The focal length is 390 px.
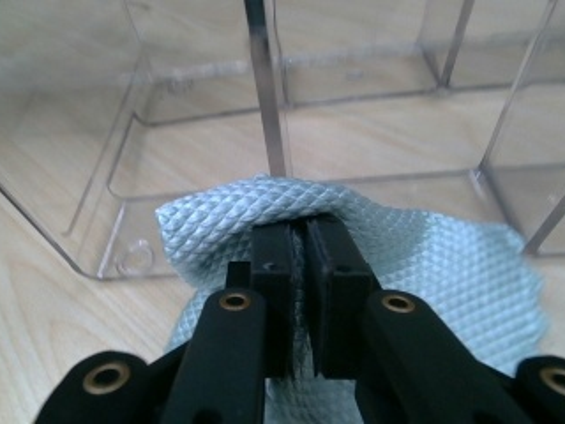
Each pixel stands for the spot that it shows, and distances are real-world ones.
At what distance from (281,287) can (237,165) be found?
0.118m

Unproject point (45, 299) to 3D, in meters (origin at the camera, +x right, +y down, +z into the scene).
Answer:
(-0.092, 0.034, 0.142)

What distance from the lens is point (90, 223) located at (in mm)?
166

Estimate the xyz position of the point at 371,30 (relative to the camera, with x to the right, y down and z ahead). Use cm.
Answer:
(5.8, -11.9, 25.7)

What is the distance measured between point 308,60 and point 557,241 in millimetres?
164

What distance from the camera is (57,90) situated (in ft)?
0.802

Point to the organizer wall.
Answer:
(271,106)

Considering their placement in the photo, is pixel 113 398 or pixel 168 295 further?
pixel 168 295

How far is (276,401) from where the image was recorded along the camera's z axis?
0.081m

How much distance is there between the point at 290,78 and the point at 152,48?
0.372ft

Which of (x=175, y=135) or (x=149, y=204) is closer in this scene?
(x=149, y=204)

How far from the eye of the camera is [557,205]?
0.502ft

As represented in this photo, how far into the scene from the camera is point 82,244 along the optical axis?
0.519ft

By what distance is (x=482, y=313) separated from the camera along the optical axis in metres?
0.102

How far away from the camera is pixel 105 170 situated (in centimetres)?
18.8

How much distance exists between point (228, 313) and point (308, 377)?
29mm

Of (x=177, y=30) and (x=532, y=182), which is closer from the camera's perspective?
(x=532, y=182)

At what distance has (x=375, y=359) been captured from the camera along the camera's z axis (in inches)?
2.62
